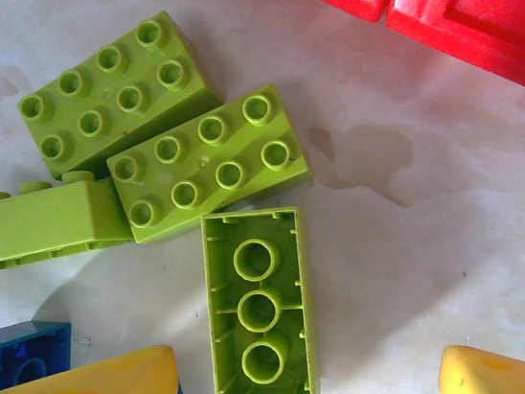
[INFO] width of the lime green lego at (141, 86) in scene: 3 centimeters
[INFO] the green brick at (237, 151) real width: 3 centimeters
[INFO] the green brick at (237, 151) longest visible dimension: 6 centimeters
